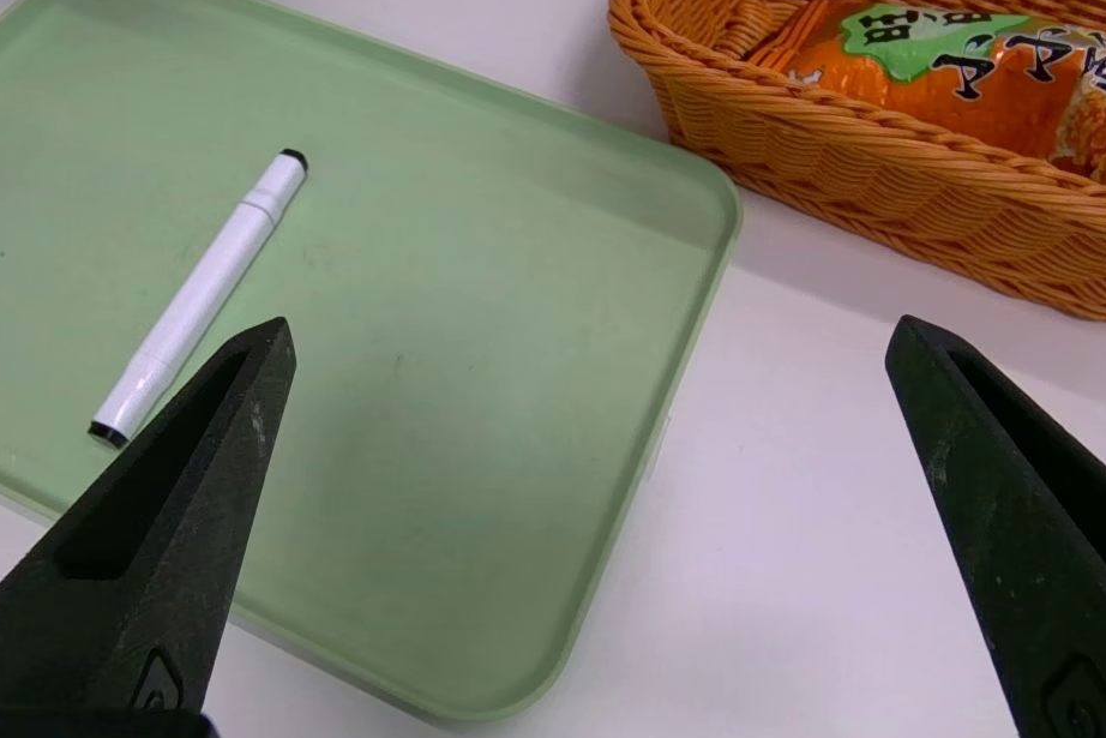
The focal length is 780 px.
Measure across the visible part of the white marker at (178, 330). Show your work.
Physical span ~ 14.9 cm
Opposite edges: (103, 440), (299, 153)
Span in the image = sqrt((299 - 103)**2 + (440 - 153)**2) = 348 px
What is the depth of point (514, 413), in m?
0.314
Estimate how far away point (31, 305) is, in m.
0.328
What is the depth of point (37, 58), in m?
0.394
